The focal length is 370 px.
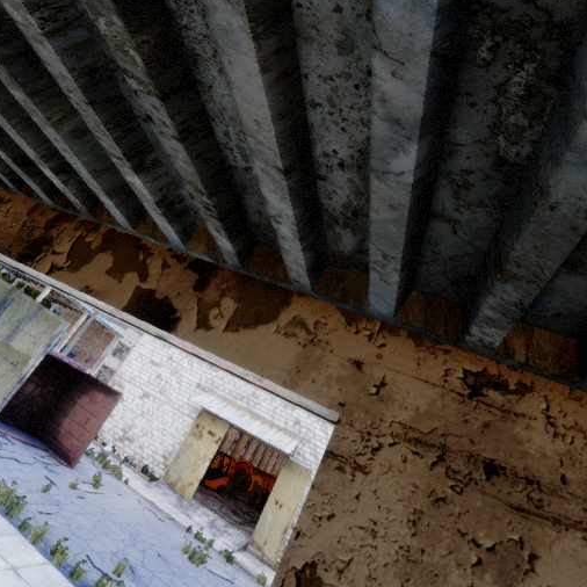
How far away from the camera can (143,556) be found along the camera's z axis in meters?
10.5

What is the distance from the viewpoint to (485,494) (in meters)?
1.82

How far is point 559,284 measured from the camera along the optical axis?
1.64 m

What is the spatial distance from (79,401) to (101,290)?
15310 millimetres

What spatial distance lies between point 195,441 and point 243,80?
21597mm

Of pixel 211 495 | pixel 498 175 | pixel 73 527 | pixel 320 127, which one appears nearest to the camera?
pixel 498 175

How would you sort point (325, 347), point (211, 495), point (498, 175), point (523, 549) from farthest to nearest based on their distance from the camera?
point (211, 495)
point (325, 347)
point (523, 549)
point (498, 175)

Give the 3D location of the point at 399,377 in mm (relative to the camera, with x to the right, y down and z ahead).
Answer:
(581, 458, 2131)

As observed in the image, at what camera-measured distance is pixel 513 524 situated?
175 cm

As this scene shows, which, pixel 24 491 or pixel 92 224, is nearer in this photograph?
pixel 92 224

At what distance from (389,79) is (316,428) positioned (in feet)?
67.7

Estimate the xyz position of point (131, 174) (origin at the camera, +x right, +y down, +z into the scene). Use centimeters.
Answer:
(-98, -72, 214)

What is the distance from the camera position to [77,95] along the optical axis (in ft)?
5.59

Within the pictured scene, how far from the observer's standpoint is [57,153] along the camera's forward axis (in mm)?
2610

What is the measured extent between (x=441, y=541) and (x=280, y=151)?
1.83 m

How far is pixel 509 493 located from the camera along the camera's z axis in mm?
1809

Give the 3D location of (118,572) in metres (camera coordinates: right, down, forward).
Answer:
(-4.01, 6.32, 8.64)

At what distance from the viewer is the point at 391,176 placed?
1309mm

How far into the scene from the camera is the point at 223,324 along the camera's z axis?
8.10ft

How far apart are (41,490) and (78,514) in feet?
4.11

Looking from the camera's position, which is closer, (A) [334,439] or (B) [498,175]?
(B) [498,175]

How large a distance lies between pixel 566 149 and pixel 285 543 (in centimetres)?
2072

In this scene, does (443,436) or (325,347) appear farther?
(325,347)
